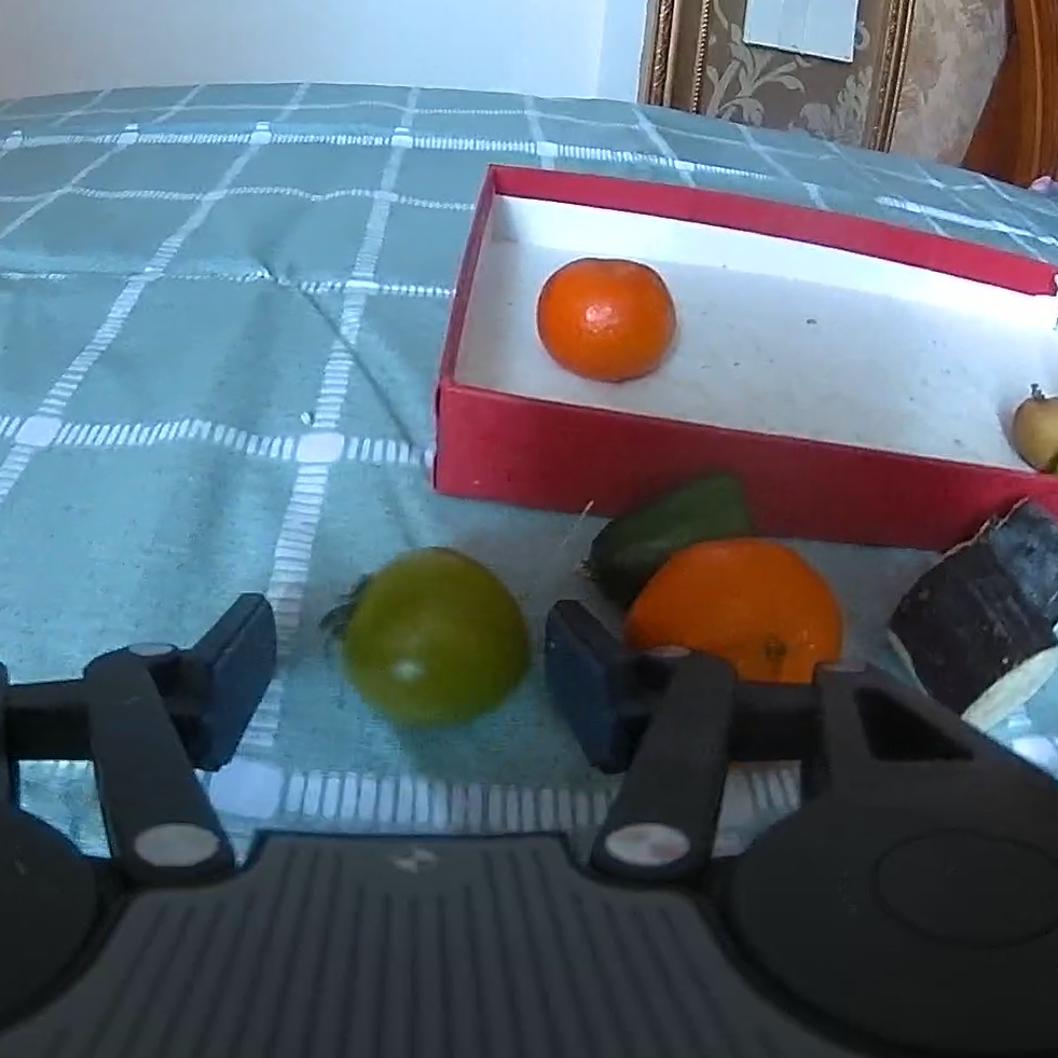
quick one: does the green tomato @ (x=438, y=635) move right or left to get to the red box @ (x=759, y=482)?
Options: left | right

right

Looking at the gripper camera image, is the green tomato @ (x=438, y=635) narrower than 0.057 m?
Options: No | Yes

Yes

